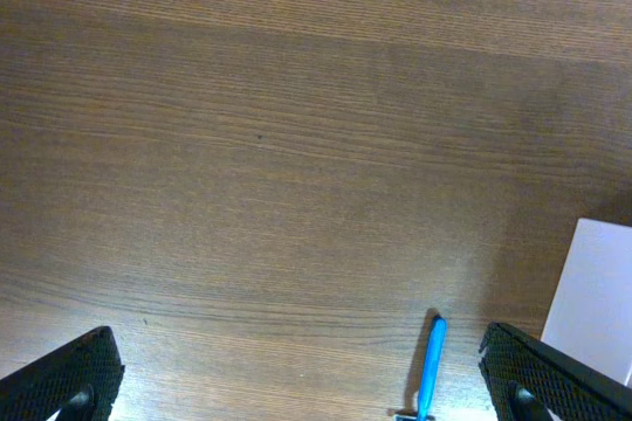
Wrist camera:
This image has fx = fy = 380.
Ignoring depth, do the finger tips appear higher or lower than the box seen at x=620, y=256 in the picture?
lower
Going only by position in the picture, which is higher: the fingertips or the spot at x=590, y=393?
the fingertips
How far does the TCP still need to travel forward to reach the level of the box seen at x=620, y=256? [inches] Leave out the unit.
6.5
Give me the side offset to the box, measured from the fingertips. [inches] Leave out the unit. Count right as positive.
+9.2
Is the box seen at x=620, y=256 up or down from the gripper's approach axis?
down
